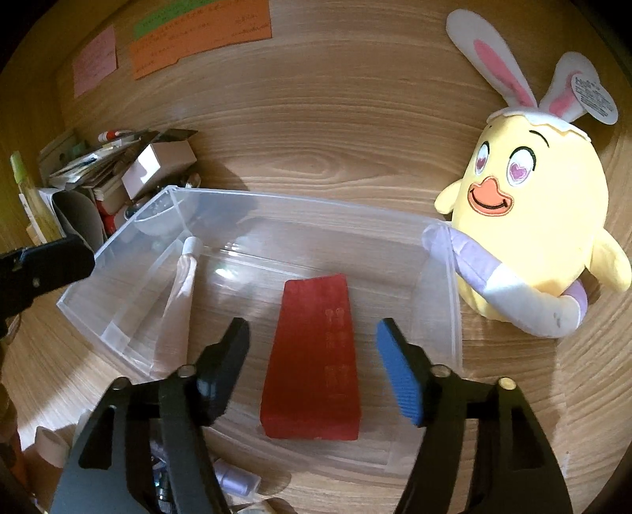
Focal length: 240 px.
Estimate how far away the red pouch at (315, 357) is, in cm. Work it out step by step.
Physical size ≈ 5.5 cm
Edge pixels: (269, 357), (356, 357)
Apparent size = 356 − 269 = 87 px
Distance from the camera = focal length × physical size ÷ apparent size = 240 × 5.5 ÷ 87 = 15.2 cm
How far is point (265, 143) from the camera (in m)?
0.248
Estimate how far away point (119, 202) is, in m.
0.235
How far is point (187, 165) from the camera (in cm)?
25.6
